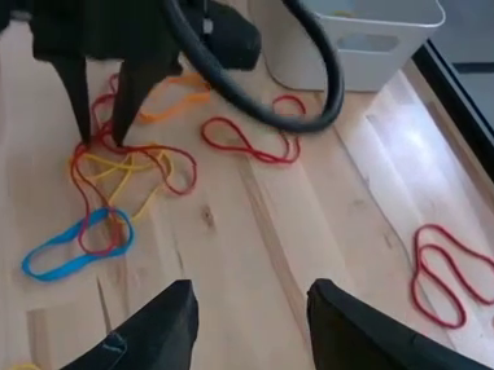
Would the hand remain short of the white basket at pixel [363, 31] following a 60 cm forward move along its axis? Reply YES or NO. NO.
Would you say the white basket at pixel [363, 31] is left or right of the gripper? right
